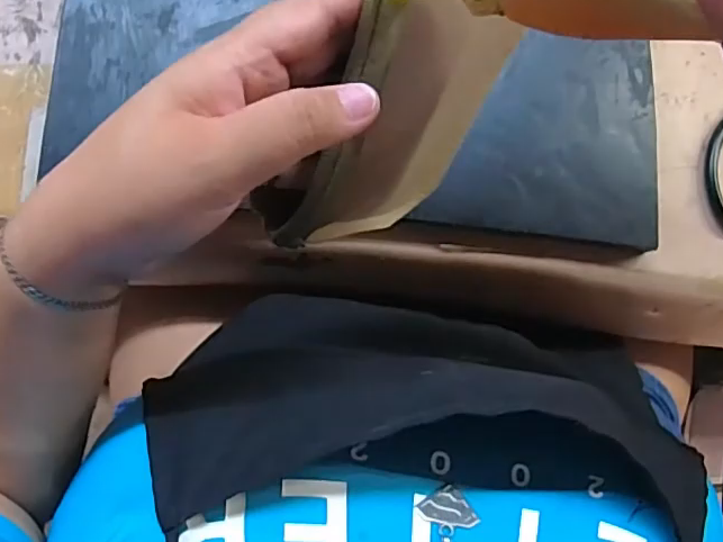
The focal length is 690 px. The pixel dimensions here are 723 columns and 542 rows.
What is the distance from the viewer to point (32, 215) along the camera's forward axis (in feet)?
0.736

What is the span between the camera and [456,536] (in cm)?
23.6

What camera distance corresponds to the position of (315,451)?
0.230 m

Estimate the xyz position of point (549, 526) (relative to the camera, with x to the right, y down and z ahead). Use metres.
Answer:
(0.072, 0.094, 0.242)

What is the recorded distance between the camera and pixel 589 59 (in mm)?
438

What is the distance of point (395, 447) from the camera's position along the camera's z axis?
0.257m

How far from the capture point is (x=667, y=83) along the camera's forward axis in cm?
46.5

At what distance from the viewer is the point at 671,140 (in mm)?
460

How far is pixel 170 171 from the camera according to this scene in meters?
0.208

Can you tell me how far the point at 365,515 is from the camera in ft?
0.771

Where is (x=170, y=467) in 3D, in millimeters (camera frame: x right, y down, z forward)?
(-70, 73, 242)

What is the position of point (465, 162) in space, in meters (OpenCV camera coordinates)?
(0.066, -0.069, 0.431)
